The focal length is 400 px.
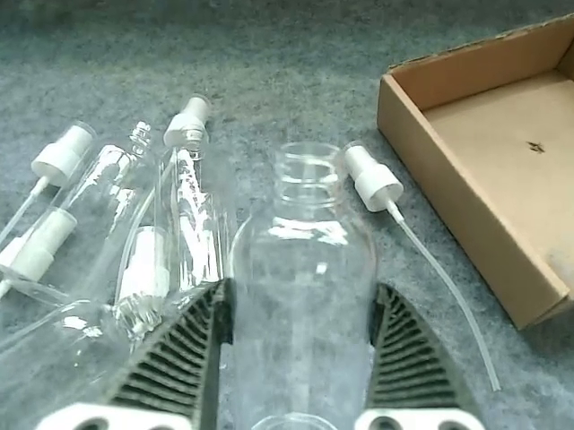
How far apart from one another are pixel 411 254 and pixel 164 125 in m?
0.18

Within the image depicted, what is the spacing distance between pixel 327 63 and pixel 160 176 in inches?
6.02

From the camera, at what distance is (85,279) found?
0.22m

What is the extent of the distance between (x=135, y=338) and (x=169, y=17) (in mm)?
280

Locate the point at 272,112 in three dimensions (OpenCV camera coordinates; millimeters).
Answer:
(-18, -73, 284)

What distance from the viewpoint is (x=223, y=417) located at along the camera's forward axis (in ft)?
0.59

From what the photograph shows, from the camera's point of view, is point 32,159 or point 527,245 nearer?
point 527,245

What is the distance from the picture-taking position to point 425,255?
8.49 inches

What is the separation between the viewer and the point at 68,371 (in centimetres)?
19.4

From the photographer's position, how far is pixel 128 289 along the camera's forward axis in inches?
7.71

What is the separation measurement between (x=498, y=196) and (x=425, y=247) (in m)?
0.06

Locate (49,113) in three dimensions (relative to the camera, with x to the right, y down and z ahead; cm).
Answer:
(-17.8, -7.4, 29.2)

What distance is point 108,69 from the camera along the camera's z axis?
1.039ft

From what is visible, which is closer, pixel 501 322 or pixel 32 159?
pixel 501 322

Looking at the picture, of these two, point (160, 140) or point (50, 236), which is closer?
point (50, 236)

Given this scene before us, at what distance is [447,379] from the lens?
0.278 feet

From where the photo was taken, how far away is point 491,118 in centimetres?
26.9
